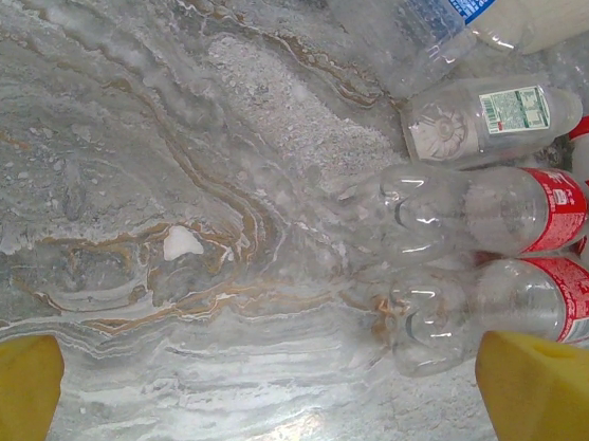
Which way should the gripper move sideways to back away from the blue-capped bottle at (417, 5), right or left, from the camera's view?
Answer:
left
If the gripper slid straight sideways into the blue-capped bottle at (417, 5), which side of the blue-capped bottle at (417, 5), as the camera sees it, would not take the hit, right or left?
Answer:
right
